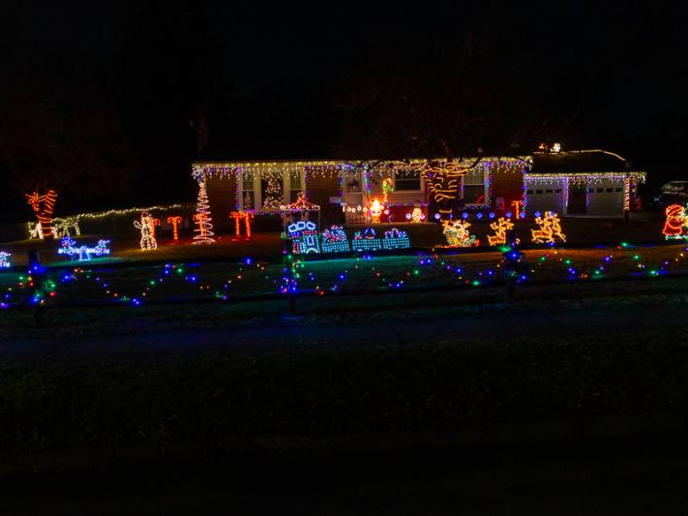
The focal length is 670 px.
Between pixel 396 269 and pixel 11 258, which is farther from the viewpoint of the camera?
pixel 11 258

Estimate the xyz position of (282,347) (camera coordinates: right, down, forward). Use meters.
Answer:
(-0.69, 0.99, 7.49)

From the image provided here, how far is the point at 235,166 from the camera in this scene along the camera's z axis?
25.5 meters

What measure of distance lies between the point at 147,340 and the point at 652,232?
19045mm

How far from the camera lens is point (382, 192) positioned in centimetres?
2732

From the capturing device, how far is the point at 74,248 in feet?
59.9

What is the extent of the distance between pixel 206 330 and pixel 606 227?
1996 cm

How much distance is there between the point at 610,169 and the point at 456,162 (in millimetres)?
15342

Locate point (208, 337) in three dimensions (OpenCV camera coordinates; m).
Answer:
(-1.63, 0.96, 8.08)

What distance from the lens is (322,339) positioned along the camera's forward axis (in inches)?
309

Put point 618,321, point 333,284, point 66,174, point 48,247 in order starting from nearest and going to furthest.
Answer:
point 618,321 → point 333,284 → point 48,247 → point 66,174

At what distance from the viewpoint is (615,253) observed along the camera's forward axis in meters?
15.5

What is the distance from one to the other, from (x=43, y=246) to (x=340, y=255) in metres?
17.0

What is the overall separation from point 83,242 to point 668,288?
19.3 metres

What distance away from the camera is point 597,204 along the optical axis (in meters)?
32.3

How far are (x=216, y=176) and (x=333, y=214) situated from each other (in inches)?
201

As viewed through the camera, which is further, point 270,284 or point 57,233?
point 57,233

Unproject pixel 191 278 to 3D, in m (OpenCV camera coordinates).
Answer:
(-3.00, 0.40, 13.16)

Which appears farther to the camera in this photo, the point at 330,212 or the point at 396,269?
the point at 330,212

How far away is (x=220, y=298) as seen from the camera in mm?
9181

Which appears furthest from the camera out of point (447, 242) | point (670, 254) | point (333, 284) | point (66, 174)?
point (66, 174)

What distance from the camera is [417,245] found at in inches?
743

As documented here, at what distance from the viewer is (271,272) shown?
13864 millimetres
